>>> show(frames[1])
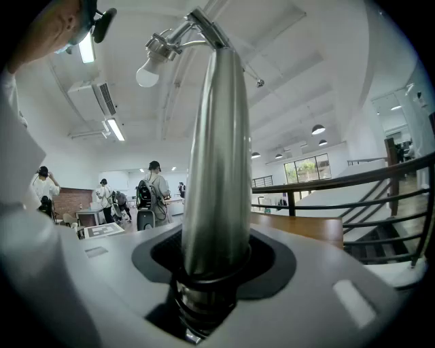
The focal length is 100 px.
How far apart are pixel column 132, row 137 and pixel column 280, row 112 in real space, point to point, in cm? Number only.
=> 601
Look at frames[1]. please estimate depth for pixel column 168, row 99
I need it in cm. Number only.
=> 202
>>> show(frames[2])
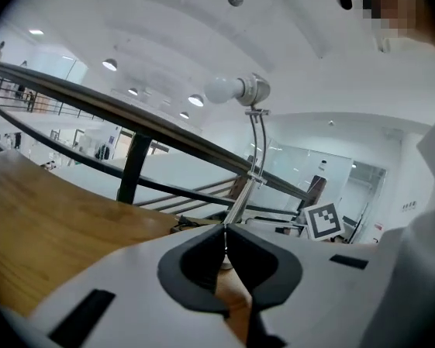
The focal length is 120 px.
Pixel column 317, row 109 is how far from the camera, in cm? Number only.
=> 120
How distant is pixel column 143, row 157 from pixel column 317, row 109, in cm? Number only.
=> 205
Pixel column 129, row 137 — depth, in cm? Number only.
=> 599
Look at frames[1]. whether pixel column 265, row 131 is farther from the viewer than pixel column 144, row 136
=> yes
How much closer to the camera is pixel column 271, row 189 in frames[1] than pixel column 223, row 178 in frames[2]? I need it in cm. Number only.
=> 124
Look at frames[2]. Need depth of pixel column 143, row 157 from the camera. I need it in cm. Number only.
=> 38
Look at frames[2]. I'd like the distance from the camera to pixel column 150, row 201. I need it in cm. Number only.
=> 183
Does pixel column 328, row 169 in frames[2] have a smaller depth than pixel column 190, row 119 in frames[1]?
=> yes
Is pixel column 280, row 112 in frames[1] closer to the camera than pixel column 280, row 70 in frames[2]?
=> no
